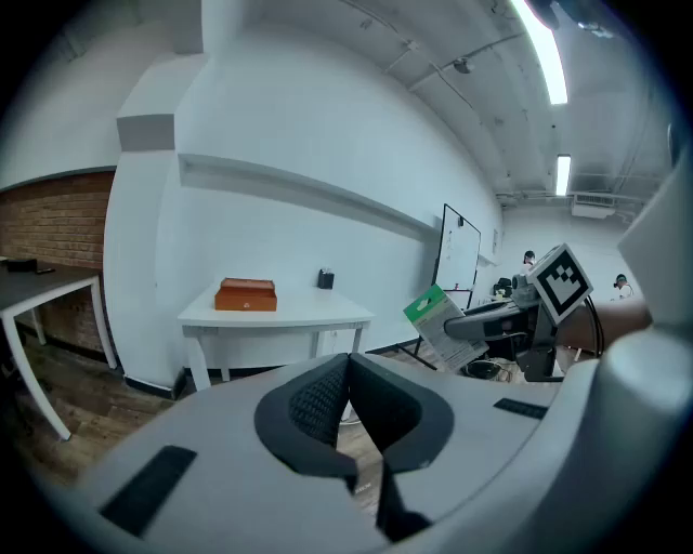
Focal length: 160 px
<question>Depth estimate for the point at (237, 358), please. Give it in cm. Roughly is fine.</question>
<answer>Around 115 cm</answer>
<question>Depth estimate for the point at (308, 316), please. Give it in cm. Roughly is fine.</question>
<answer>Around 74 cm</answer>
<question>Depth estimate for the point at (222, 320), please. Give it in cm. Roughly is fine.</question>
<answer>Around 52 cm</answer>
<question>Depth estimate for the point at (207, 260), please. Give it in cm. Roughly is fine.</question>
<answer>Around 96 cm</answer>
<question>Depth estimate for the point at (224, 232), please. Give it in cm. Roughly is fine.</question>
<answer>Around 99 cm</answer>
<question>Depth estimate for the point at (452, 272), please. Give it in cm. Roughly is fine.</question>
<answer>Around 193 cm</answer>
